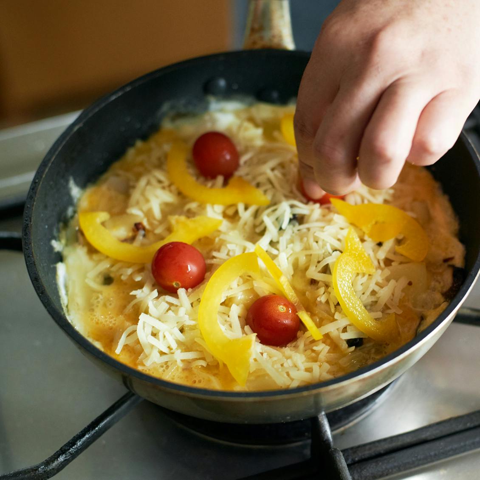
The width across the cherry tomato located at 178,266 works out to 2.5 cm.
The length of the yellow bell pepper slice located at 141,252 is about 6.8 cm.
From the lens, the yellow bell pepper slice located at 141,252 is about 44.1 cm away.
